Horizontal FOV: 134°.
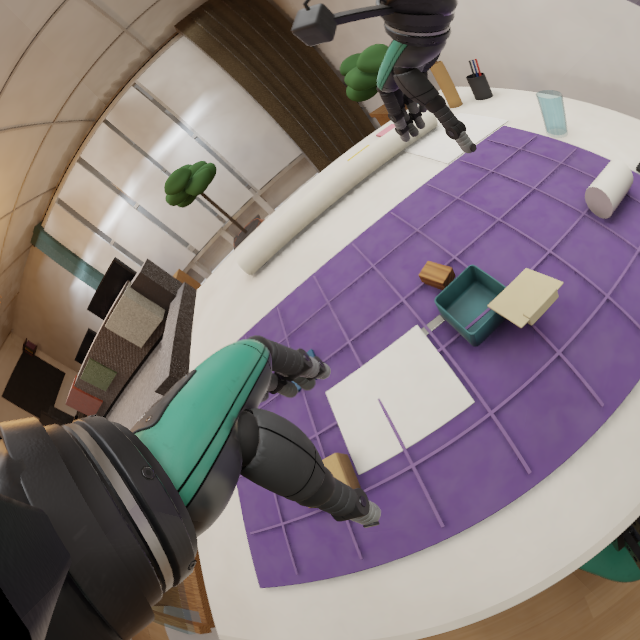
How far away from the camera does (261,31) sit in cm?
156.3

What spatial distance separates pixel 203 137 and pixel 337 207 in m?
2.434

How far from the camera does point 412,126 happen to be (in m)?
0.293

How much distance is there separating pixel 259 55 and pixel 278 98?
548 mm

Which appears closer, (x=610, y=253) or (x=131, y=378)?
(x=610, y=253)

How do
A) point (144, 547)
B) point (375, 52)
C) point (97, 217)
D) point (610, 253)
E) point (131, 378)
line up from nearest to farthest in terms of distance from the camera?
point (144, 547) < point (610, 253) < point (375, 52) < point (131, 378) < point (97, 217)

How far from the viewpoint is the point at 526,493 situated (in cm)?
24.1

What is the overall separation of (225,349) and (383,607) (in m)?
0.473

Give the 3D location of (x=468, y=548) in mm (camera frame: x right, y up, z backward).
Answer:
(207, -318, -244)

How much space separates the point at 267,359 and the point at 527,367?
38.8cm

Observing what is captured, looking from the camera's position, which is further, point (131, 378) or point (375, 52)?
point (131, 378)

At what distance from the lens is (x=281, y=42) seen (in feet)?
5.633

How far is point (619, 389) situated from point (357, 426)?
436 mm

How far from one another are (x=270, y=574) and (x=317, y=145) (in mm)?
3311

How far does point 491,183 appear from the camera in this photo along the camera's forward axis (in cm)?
52.2

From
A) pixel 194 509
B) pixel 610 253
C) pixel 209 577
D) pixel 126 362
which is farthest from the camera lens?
pixel 126 362

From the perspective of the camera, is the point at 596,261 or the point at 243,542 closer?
the point at 596,261

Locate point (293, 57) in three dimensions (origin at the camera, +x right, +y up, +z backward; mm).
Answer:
(-272, 2690, -1866)

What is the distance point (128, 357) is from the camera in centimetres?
192.7

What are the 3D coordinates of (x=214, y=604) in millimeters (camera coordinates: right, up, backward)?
(-265, -713, -376)

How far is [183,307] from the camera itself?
5.531ft

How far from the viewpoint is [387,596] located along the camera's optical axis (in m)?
0.256

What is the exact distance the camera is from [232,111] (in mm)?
2185
